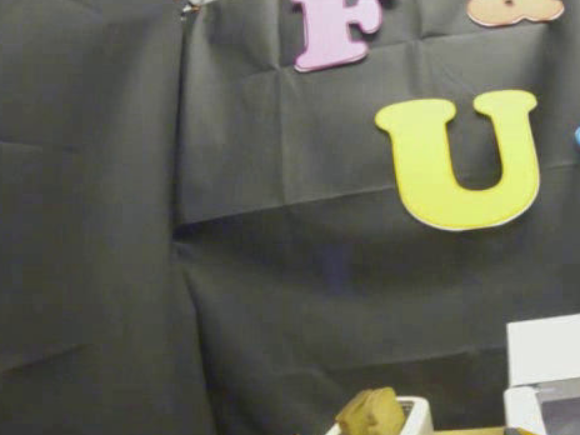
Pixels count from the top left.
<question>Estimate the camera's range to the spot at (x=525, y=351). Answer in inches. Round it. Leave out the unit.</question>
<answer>16</answer>
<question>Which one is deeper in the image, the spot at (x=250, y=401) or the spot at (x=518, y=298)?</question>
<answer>spot at (x=250, y=401)</answer>
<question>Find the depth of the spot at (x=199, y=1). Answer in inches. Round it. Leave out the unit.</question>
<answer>50</answer>
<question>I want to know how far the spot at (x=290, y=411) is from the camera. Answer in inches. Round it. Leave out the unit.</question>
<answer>30</answer>
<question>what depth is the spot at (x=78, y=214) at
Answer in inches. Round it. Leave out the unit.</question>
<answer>28</answer>
